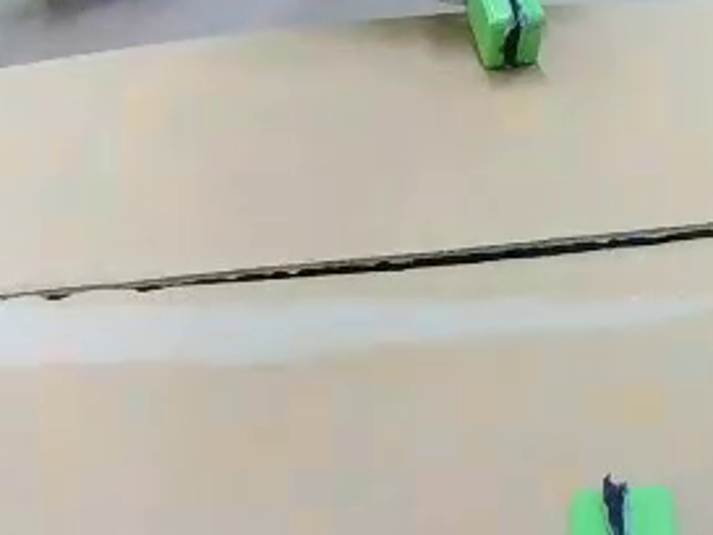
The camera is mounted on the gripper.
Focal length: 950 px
- depth check: the surface at (476, 512) beyond the surface at (635, 311)? Yes or no?
- No
- Please tell me the depth of the surface at (343, 152) as seen from the camera. I need it in inches.
- 10.1 inches
- How distant is the surface at (693, 144) from the surface at (544, 418), in inches?
- 4.0 inches
- Find the real distance, not the image one, between the surface at (338, 285) and the surface at (635, 311). I need it in inches.
- 2.7 inches
- Quick sanity check: the surface at (338, 285) more than 6.3 inches out from the camera? Yes or no?
- Yes
